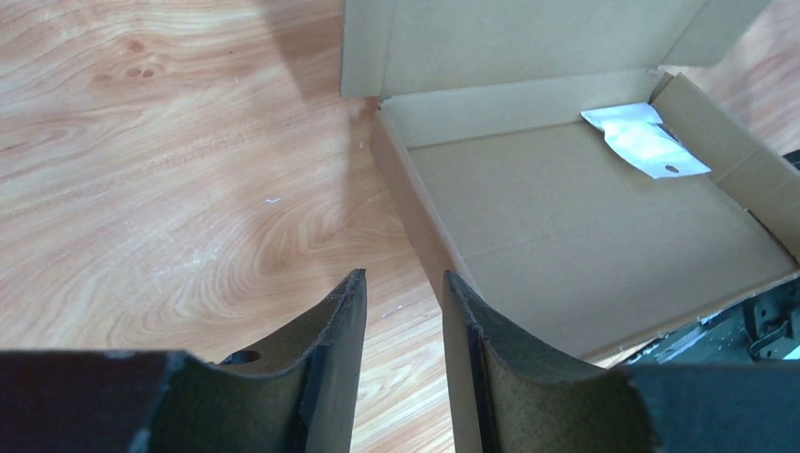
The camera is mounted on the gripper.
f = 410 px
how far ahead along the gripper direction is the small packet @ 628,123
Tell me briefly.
Along the tool axis, the small packet @ 628,123 sits beyond the tool tip by 13 centimeters.

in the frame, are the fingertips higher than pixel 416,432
Yes.

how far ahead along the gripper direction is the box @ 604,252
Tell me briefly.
Along the tool axis, the box @ 604,252 sits beyond the tool tip by 4 centimeters.

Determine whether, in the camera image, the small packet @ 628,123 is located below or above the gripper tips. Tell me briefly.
In the camera image, the small packet @ 628,123 is above the gripper tips.

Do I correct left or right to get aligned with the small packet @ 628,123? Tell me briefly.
Compared with the jaws, the small packet @ 628,123 is off to the right.

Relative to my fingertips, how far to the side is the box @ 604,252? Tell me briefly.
The left/right displacement of the box @ 604,252 relative to the tool tip is 10 centimeters right.

